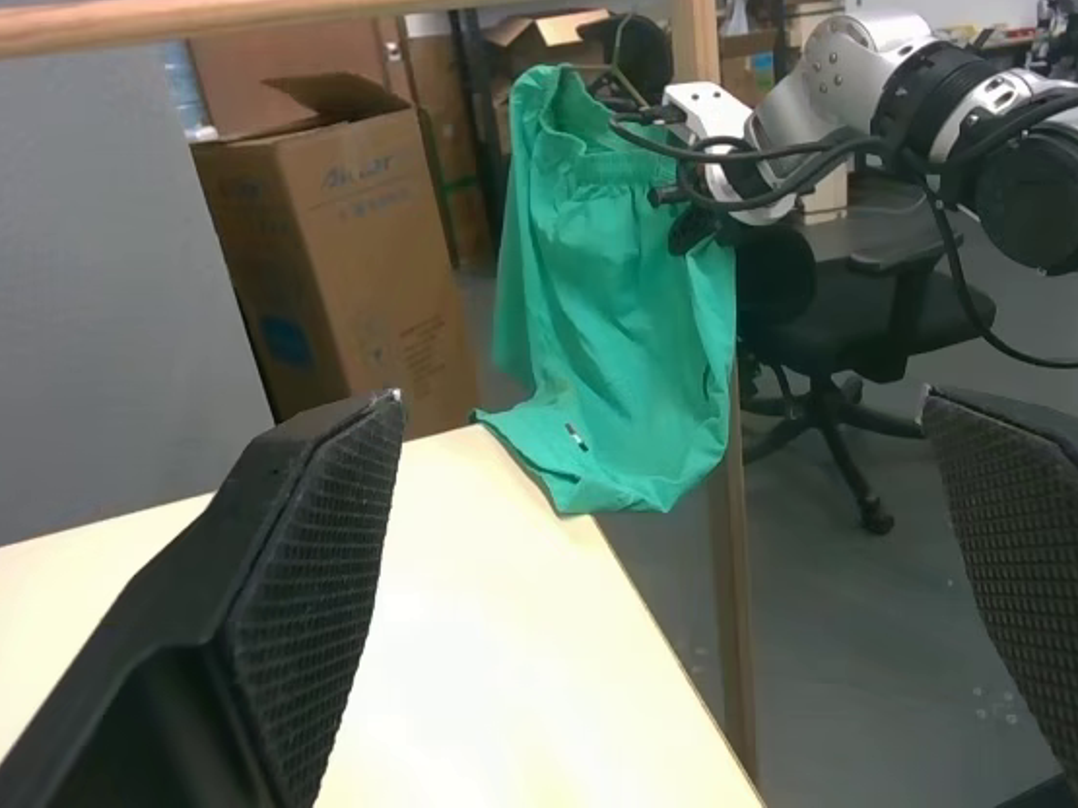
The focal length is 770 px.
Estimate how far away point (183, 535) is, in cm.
6.7
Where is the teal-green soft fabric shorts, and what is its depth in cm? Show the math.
Pixel: (620, 323)
Edges: (592, 513), (632, 144)
Apparent span = √((632 − 592)² + (513 − 144)²) = 371 px
Actual span ≈ 23.4 cm
Distance = focal length × actual span / apparent span = 770 × 23.4 / 371 = 48.6 cm
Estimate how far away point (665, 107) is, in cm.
50.0
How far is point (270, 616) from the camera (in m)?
0.064
